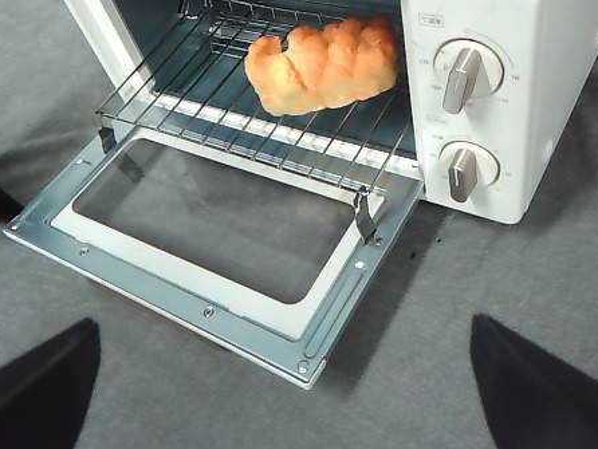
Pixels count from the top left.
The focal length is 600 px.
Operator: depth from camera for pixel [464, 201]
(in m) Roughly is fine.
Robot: 0.37 metres
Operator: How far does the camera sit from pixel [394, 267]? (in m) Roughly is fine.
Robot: 0.43 metres
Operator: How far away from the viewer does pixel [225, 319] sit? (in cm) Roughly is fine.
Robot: 39 centimetres
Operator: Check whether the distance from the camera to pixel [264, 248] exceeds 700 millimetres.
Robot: no
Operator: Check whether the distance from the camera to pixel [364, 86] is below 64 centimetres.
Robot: yes
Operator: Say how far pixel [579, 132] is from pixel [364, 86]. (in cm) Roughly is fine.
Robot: 18 centimetres
